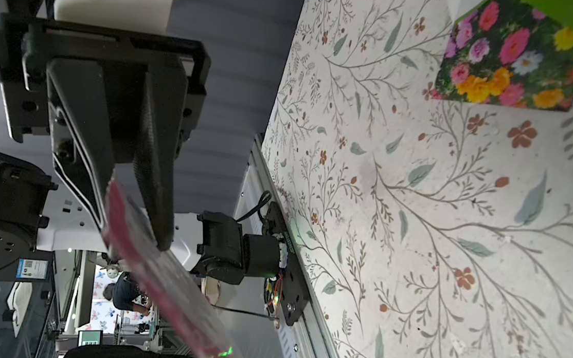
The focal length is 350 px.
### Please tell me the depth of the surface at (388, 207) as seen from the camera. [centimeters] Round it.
34

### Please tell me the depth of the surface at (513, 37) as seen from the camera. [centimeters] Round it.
25

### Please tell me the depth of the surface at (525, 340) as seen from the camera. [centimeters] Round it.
21

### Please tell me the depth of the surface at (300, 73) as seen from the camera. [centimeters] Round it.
58

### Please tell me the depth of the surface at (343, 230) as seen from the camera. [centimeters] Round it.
40

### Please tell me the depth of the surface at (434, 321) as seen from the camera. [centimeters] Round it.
27

